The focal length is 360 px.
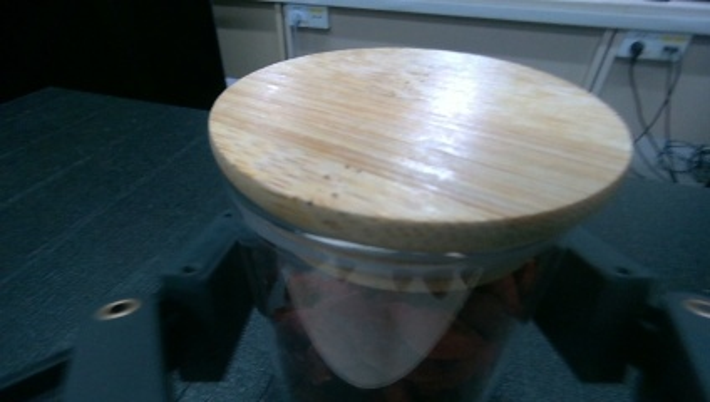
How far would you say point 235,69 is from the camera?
74.76 inches

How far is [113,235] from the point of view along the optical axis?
45.6cm

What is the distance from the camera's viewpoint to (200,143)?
634 millimetres

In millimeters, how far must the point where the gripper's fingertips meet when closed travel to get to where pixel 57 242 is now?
503

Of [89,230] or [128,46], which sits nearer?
[89,230]

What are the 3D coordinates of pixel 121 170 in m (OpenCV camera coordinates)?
(-0.365, -0.050, 0.568)

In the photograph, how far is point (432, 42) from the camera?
4.858 ft

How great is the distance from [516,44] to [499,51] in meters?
0.063

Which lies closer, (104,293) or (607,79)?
(104,293)

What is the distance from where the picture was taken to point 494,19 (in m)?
1.336

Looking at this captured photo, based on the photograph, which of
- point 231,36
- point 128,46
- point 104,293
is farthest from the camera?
point 231,36

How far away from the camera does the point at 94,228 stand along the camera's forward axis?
0.466 m

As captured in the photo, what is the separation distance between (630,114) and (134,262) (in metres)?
1.728

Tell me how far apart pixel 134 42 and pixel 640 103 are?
1799 millimetres

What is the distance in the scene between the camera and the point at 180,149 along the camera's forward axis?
614mm

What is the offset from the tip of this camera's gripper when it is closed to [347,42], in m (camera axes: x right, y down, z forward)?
(-0.035, -0.709, 1.483)

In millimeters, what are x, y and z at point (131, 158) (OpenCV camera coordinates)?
(-365, -72, 593)

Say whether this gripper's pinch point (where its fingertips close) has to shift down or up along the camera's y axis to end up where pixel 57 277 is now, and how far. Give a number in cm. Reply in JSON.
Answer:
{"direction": "down", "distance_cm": 7.6}

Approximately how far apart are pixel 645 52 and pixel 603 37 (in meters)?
0.155

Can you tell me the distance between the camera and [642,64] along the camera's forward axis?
1.313m

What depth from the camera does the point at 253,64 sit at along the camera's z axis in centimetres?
184.4

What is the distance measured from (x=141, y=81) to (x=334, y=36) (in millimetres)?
818

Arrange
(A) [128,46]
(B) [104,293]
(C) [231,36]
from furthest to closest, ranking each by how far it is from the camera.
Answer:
(C) [231,36] → (A) [128,46] → (B) [104,293]

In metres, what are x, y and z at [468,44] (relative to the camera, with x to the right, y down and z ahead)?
(0.457, -0.629, 1.444)

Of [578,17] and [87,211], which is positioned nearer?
[87,211]

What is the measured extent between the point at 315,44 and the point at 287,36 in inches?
5.51

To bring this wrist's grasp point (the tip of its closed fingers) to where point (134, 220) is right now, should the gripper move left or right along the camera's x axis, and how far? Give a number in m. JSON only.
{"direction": "left", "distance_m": 0.298}
